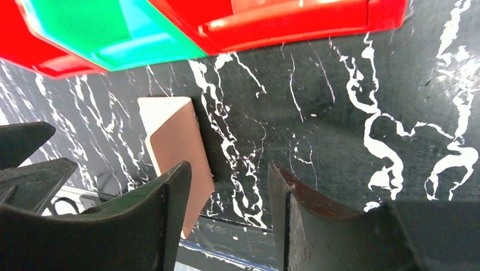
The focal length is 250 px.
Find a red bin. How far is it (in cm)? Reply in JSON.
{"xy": [227, 25], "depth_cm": 14.6}
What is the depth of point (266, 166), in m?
0.24
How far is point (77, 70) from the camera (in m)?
0.26
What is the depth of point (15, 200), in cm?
16.0
